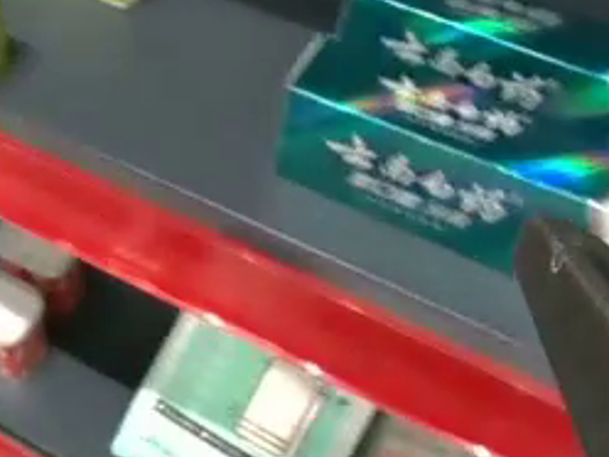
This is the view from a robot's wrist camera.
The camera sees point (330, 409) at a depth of 26.0 in.
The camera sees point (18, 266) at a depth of 28.1 in.
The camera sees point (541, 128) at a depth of 12.9 in.
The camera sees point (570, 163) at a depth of 12.5 in.
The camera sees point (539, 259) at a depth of 5.2 in.
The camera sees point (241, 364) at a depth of 26.4 in.
